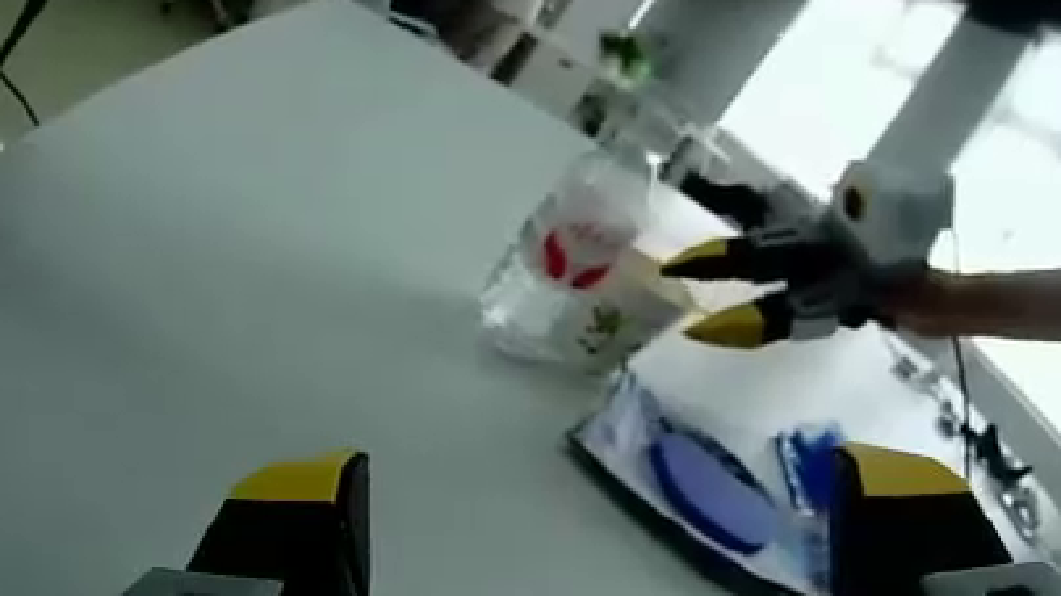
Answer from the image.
Jaw opening for the bottle at (534, 298)? Measure in inches.
2.3 in.

Give me the range from the camera to the bottle at (534, 298). Measure in inches.
13.3 in.

